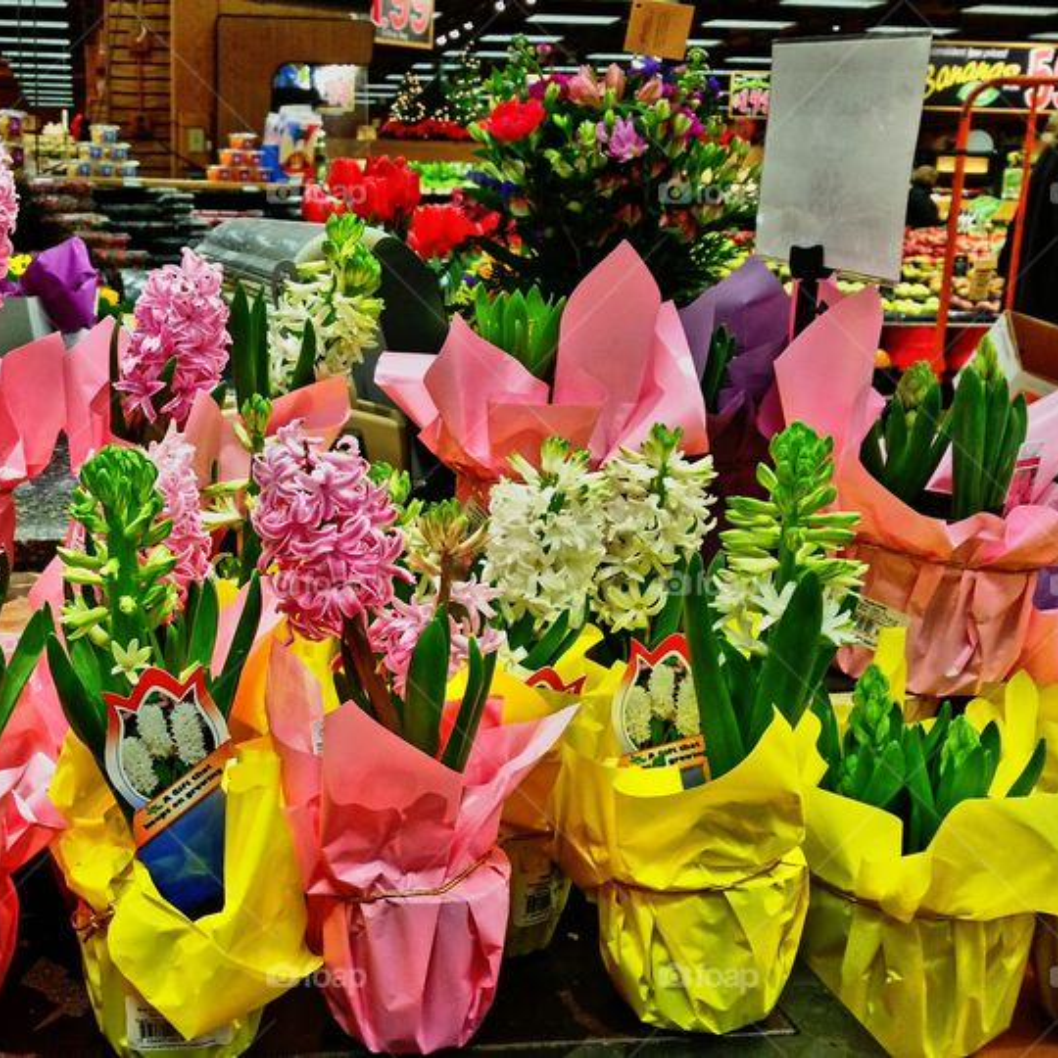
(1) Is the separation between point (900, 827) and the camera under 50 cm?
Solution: nope
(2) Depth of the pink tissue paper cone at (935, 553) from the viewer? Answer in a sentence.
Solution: The pink tissue paper cone at (935, 553) appears at a camera distance of 128.7 cm.
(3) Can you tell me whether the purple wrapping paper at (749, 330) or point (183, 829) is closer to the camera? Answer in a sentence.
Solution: Between point (183, 829) and the purple wrapping paper at (749, 330), the nearer to the camera turns out to be point (183, 829).
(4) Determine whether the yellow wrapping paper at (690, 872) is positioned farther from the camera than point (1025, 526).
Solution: nope
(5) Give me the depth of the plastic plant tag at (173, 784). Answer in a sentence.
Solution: The plastic plant tag at (173, 784) lies at roughly 94.9 cm from the camera.
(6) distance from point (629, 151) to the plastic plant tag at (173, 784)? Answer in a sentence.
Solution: Point (629, 151) and the plastic plant tag at (173, 784) are 84.7 cm apart.
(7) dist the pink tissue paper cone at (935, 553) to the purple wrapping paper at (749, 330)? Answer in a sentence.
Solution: The pink tissue paper cone at (935, 553) and the purple wrapping paper at (749, 330) sit about 29.0 cm from each other.
